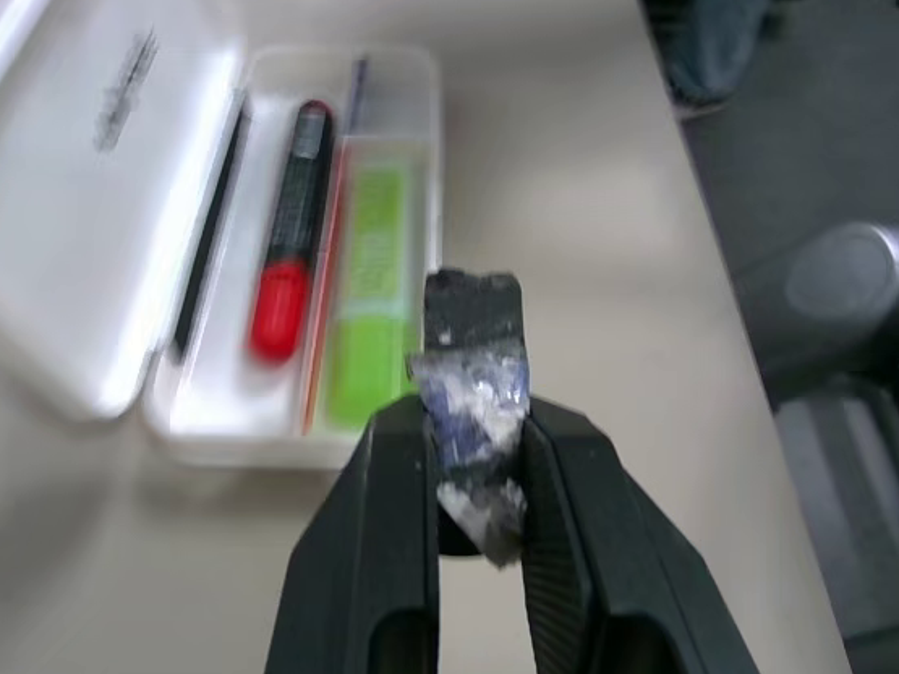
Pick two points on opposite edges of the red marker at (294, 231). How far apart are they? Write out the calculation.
Actual size ≈ 1.5 cm
Opposite edges: (273, 227), (317, 236)
Size in pixels = √((317 − 273)² + (236 − 227)²) = 45 px
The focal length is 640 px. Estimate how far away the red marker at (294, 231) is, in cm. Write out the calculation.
Distance from the camera = focal length × actual size ÷ size in pixels = 640 × 1.5 ÷ 45 = 21.3 cm
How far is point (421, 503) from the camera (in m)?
0.068
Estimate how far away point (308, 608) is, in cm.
6.1
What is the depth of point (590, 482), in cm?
7.1
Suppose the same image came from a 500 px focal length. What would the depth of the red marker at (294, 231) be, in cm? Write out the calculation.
Distance from the camera = focal length × actual size ÷ size in pixels = 500 × 1.5 ÷ 45 = 16.7 cm
